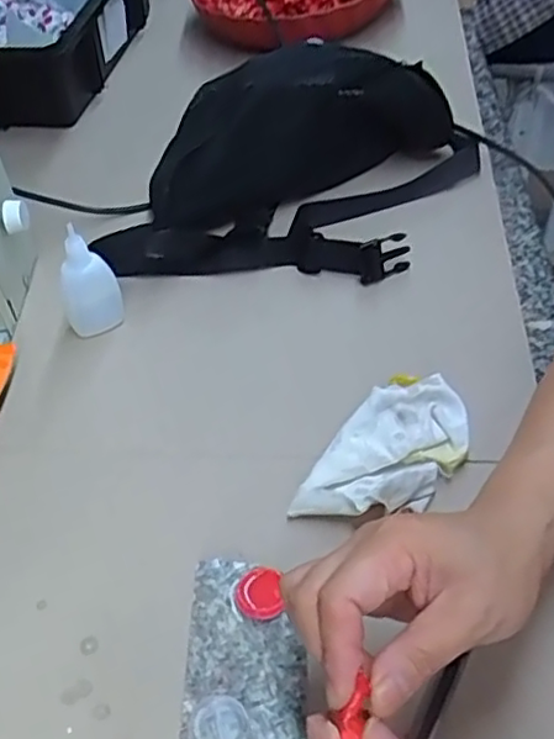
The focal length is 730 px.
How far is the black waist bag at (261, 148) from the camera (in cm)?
59.4
